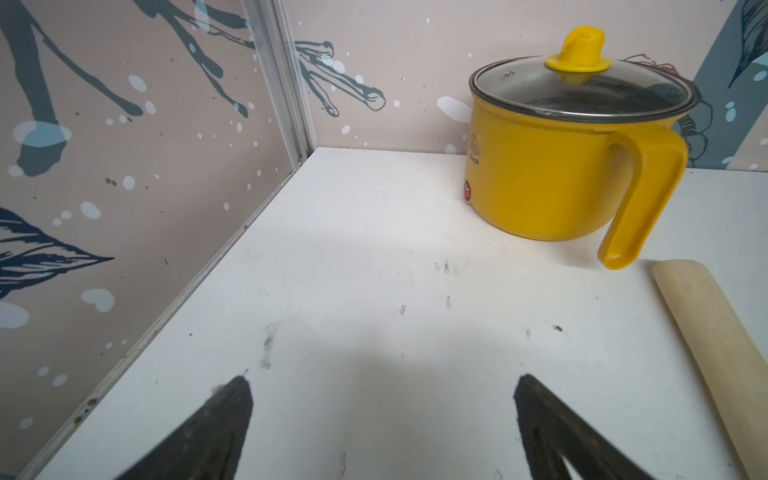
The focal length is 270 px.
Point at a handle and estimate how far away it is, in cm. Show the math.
Location: (657, 147)
Edges: (639, 254), (648, 125)
Span in pixels = √((648 − 639)² + (254 − 125)²) = 129 px
True span ≈ 8.7 cm
Distance = focal length × true span / span in pixels = 270 × 8.7 / 129 = 18.2 cm
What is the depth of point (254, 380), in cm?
19.9
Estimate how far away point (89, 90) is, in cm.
22.6
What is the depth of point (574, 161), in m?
0.20
